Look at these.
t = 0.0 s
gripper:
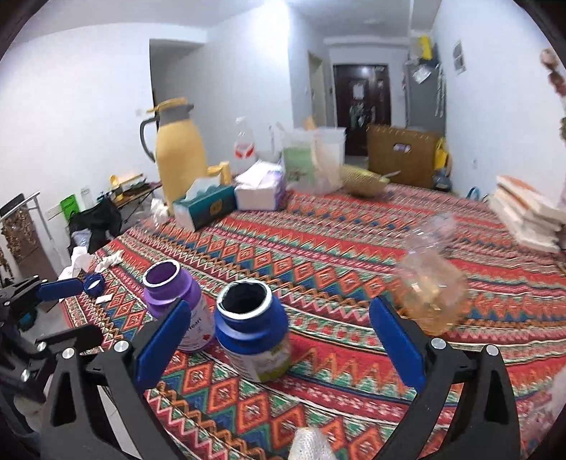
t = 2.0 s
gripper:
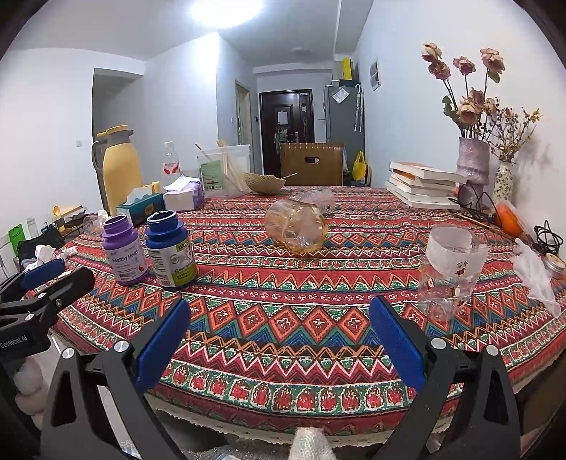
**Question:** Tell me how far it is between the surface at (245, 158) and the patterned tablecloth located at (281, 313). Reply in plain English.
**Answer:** Measured in 3D, the distance from the surface at (245, 158) to the patterned tablecloth located at (281, 313) is 0.64 m.

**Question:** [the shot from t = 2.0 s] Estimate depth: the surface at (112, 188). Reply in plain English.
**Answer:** Along the camera's viewing axis, the surface at (112, 188) is 0.53 m out.

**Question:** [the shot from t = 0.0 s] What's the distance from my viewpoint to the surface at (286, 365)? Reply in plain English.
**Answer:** The depth at the surface at (286, 365) is 0.18 m.

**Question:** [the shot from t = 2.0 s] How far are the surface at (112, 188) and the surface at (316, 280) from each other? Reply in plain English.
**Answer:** The real-world distance between the surface at (112, 188) and the surface at (316, 280) is approximately 0.65 m.

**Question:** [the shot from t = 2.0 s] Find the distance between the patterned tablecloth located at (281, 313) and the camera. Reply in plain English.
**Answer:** From the lens, the patterned tablecloth located at (281, 313) is about 0.23 m away.

